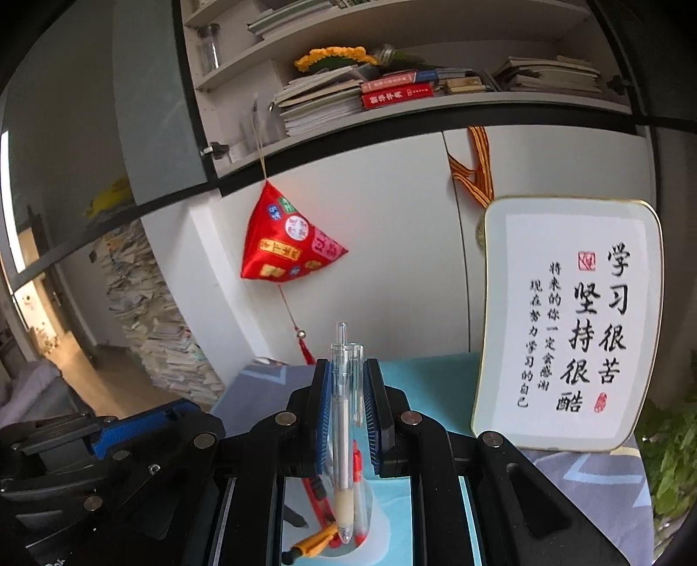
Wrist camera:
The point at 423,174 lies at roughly 42.1 centimeters from the camera.
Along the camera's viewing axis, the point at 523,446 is 19.3 centimeters out.
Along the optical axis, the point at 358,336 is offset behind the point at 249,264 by 22.4 centimeters.
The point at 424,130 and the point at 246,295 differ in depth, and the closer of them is the point at 424,130.
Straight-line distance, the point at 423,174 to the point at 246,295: 50.5 centimeters.
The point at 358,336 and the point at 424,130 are 46.5 centimeters apart.
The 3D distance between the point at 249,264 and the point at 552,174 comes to 56.0 centimeters.
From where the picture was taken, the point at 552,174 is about 34.4 centimeters away.
